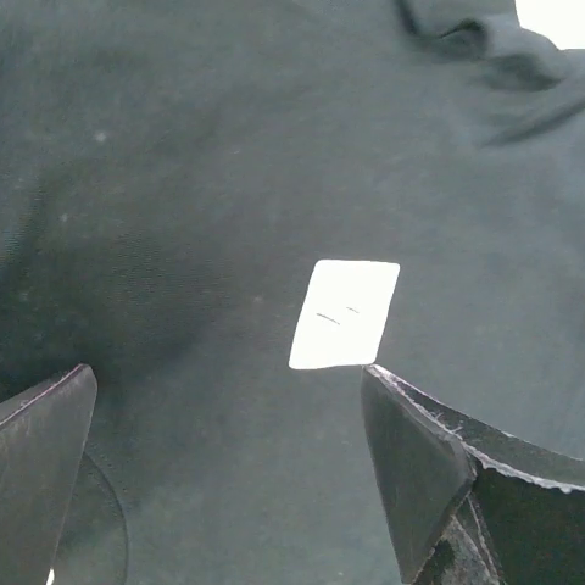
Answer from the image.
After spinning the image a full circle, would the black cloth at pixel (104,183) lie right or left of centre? Left.
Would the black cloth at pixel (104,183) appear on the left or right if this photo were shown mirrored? Right.
